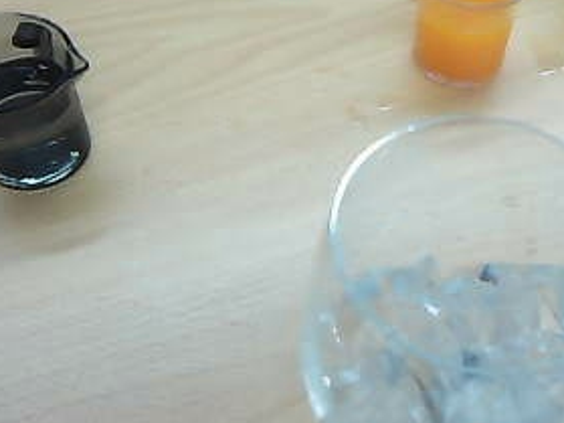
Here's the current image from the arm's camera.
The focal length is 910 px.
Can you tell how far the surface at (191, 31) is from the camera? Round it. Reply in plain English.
It's 50 cm away.

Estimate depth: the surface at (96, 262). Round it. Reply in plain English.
42 cm.

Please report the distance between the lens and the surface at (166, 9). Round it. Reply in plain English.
51 cm, roughly.

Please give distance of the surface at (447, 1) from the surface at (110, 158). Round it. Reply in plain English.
It comes to 18 cm.

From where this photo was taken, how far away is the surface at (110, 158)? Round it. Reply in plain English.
The depth is 45 cm.

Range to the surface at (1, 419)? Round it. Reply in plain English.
Approximately 38 cm.

